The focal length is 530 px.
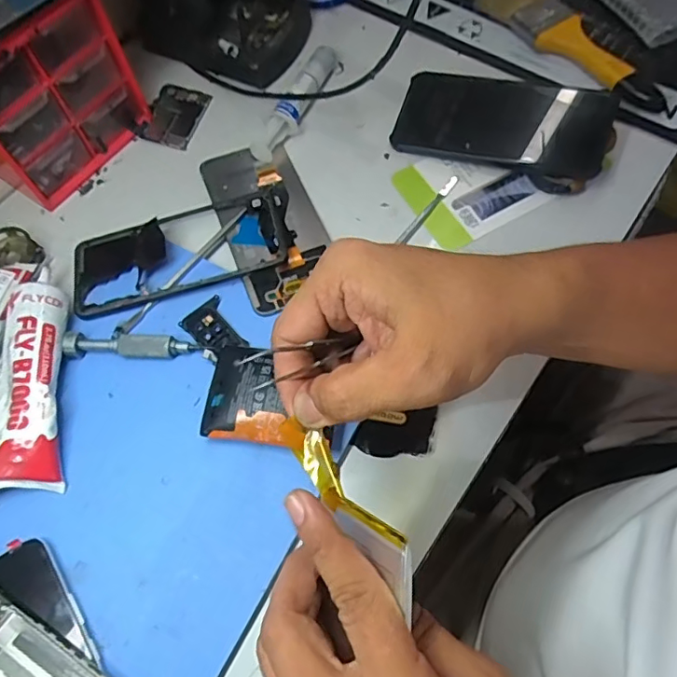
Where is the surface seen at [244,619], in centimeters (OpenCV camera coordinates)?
(-5.4, 16.2, 30.8)

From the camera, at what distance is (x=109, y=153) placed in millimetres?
470

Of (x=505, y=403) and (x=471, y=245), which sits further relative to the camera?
(x=471, y=245)

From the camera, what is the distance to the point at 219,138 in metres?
0.471

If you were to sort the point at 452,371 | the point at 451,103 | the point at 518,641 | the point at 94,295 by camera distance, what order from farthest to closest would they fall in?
the point at 451,103 > the point at 94,295 > the point at 518,641 > the point at 452,371

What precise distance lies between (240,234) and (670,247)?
290 millimetres

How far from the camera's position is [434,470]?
340 millimetres

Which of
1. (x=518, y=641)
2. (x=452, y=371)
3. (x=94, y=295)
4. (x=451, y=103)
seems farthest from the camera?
(x=451, y=103)

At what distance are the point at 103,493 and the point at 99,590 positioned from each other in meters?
0.056

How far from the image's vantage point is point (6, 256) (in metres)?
0.413

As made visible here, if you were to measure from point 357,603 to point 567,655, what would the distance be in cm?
16.3

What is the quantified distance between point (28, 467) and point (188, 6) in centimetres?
38.7

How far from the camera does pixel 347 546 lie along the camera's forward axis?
209 millimetres

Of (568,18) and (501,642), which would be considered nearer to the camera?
(501,642)

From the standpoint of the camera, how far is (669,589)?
0.264 metres

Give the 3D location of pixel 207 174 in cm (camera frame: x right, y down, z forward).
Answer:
(-11.0, -13.8, 44.8)

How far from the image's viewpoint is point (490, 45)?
50.0 centimetres

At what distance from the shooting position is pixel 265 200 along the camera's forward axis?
16.39 inches

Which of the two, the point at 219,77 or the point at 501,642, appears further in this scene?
the point at 219,77

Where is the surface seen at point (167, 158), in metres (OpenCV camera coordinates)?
(-0.150, -0.158, 0.466)

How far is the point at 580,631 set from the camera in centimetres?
28.5

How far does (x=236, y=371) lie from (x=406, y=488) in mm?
132

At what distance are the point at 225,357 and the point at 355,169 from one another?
205 millimetres
